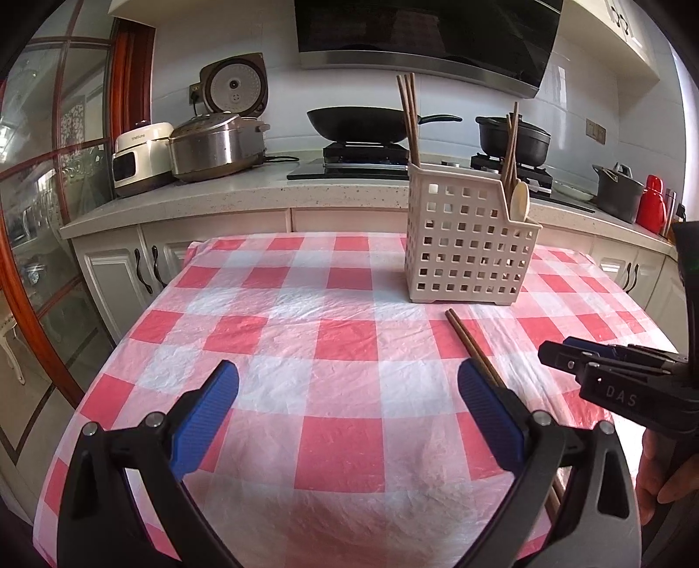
farther object (the surface at (365, 357) | the surface at (387, 194)) = surface at (387, 194)
farther object (the surface at (457, 328) | the surface at (164, 143)) = surface at (164, 143)
farther object (the surface at (360, 356) | the surface at (187, 210)) = surface at (187, 210)
depth reading for the surface at (504, 109) (millimetres) = 784
